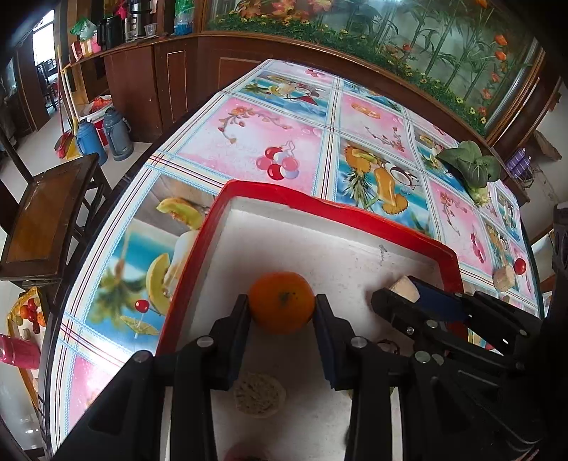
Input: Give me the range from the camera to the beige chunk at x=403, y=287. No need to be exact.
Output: 0.13 metres, roughly.
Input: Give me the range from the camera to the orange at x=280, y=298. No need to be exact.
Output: 0.10 metres, roughly.
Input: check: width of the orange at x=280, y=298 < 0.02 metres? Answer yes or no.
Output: No.
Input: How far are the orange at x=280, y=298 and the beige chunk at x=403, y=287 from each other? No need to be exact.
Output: Close to 0.08 metres.
